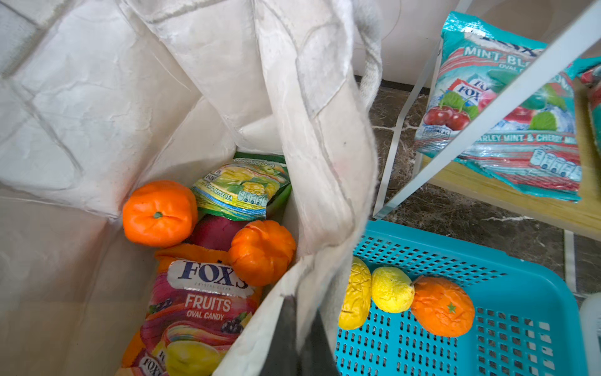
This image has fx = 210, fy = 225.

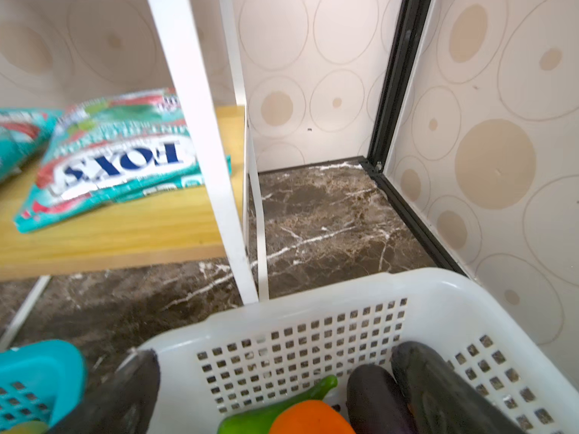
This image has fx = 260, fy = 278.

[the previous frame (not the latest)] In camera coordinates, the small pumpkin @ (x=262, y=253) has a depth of 8.0 in.
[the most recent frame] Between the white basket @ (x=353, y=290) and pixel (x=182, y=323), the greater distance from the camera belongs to pixel (x=182, y=323).
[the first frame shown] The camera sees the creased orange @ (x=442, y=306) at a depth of 10.0 in.
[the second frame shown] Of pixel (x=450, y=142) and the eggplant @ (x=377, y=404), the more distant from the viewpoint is pixel (x=450, y=142).
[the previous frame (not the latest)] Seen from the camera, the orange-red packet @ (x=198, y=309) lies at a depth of 7.0 in.
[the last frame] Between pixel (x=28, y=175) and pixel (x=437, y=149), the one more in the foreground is pixel (x=28, y=175).
